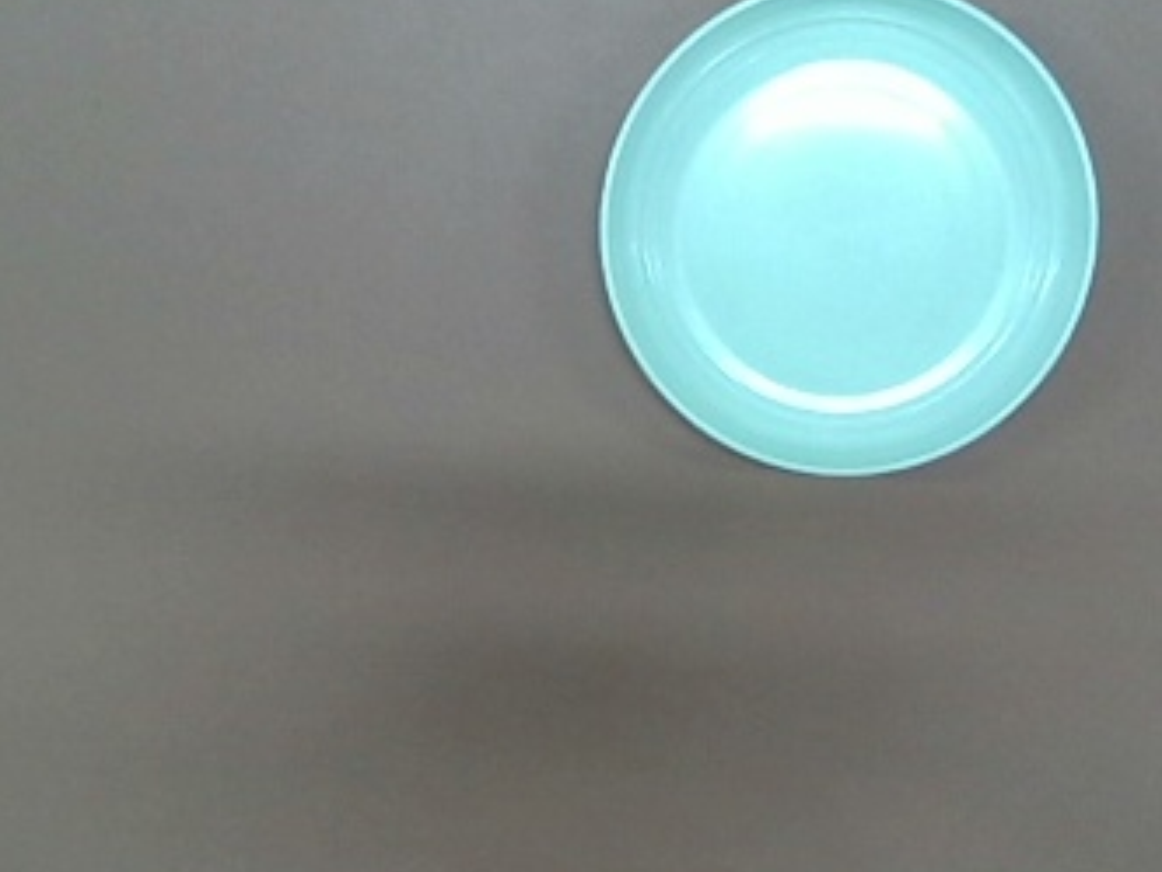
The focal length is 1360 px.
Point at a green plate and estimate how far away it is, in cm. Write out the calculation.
Pixel: (848, 187)
Endpoints: (603, 225), (1097, 225)
Size in pixels = 1097 - 603 = 494 px
Actual size ≈ 19.6 cm
Distance from the camera = focal length * actual size / size in pixels = 1360 * 19.6 / 494 = 54.0 cm
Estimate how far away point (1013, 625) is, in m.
0.59
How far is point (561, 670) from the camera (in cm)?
59.6
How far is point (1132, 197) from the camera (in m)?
0.56
